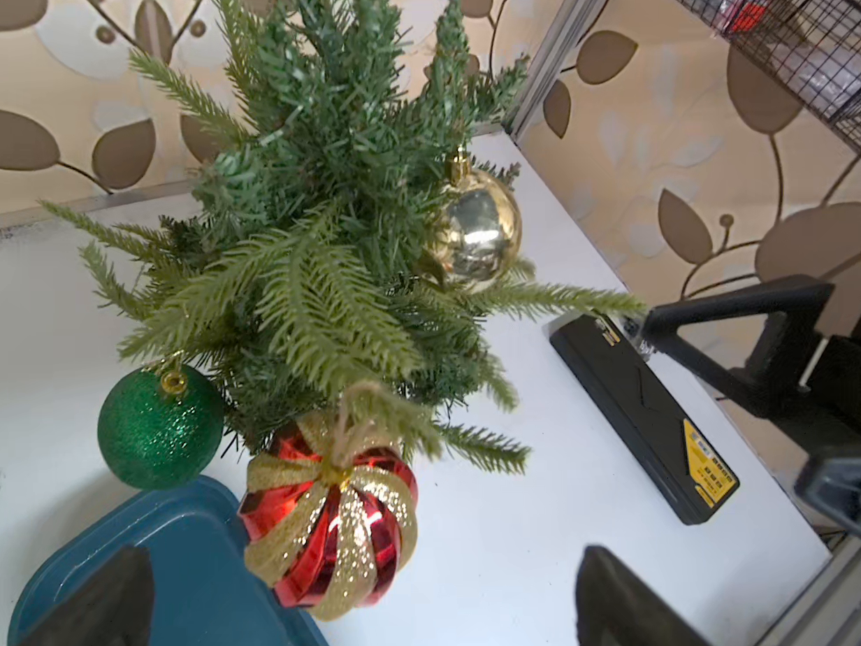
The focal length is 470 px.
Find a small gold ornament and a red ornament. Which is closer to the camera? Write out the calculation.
Small gold ornament: at (475, 247), depth ~ 22.3 cm
Red ornament: at (326, 512), depth ~ 16.5 cm
Depths: 16.5 < 22.3
Answer: red ornament
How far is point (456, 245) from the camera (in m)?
0.22
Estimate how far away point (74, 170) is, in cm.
54.9
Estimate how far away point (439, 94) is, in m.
0.19
